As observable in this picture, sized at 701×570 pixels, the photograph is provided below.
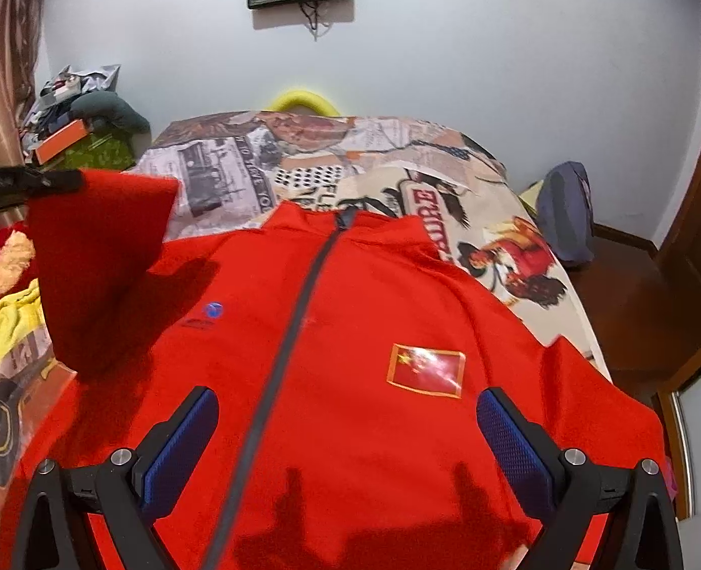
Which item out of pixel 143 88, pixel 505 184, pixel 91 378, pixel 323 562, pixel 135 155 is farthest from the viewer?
pixel 135 155

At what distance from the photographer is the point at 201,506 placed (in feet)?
0.48

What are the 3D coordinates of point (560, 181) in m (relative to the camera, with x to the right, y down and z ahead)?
(0.886, -0.452, 1.039)

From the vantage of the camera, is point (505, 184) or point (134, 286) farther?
point (505, 184)

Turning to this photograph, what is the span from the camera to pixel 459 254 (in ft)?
1.27

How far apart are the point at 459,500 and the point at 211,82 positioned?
1574 mm

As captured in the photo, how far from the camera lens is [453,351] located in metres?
0.24

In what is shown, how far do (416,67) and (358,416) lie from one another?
1.25m

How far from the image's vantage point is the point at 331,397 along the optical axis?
0.21 m

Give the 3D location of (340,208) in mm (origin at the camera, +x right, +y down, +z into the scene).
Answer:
(-14, -103, 413)

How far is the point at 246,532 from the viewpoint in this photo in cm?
13.7

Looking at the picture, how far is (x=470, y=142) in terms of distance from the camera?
585mm

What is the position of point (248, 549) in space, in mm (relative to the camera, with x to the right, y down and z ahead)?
(-61, 158, 128)

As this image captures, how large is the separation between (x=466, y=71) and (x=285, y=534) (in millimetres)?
1378

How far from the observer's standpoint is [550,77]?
2.818 feet

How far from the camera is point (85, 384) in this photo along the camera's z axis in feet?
0.66

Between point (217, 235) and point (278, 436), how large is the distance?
0.26 m

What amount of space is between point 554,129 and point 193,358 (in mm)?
1493

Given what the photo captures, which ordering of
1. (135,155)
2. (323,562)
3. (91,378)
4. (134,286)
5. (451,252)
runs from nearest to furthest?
(323,562) < (91,378) < (134,286) < (451,252) < (135,155)

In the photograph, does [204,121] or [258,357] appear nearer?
[258,357]

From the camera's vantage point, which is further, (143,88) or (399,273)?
(143,88)

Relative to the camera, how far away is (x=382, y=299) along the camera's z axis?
0.886 feet

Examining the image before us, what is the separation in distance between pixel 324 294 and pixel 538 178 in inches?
54.62
